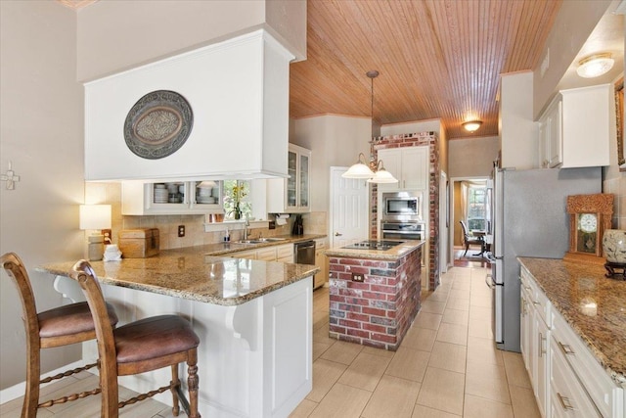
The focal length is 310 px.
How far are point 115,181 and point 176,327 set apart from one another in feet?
5.37

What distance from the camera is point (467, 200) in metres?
10.7

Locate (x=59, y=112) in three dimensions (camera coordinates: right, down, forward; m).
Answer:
(-2.00, -0.76, 2.47)

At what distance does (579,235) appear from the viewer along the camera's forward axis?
2.44 meters

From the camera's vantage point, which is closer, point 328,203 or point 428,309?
point 428,309

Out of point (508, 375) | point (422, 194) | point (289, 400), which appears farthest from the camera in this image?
point (422, 194)

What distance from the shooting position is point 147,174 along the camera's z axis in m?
2.33

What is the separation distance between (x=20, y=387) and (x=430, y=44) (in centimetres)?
439

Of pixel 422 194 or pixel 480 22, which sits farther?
pixel 422 194

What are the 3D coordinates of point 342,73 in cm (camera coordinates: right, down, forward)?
(35, -160, 371)

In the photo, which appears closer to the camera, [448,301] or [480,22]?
[480,22]

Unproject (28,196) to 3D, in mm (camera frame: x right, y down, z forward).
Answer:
(-2093, -94, 2303)

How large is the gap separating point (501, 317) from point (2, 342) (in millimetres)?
3987

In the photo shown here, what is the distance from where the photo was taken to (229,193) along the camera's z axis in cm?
430

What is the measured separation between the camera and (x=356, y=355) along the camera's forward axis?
281 centimetres

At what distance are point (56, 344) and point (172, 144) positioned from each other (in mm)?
1372

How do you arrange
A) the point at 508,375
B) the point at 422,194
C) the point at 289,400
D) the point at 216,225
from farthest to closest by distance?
the point at 422,194
the point at 216,225
the point at 508,375
the point at 289,400

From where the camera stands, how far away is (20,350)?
2279 millimetres

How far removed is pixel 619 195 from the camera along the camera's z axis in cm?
222

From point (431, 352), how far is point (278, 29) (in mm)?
2921

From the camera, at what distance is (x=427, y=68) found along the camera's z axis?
139 inches

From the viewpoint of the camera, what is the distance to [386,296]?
9.60 feet

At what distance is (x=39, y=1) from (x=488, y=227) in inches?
178
